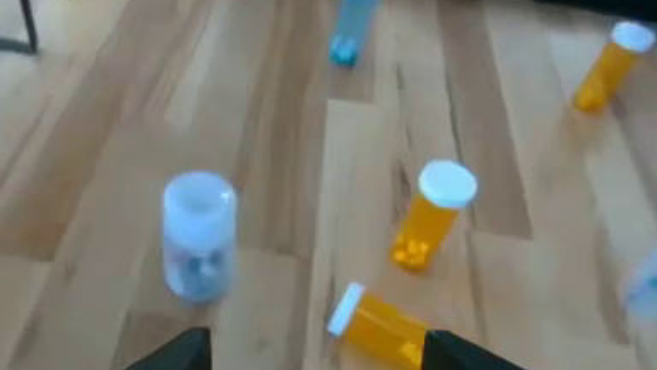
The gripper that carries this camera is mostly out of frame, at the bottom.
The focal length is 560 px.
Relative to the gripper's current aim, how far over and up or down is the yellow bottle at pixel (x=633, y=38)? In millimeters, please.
right 230 mm / up 69 mm
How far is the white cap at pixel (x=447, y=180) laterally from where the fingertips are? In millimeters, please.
right 70 mm
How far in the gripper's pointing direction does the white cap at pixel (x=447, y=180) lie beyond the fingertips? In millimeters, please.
165 mm
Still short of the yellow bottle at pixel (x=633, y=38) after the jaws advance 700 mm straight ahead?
no
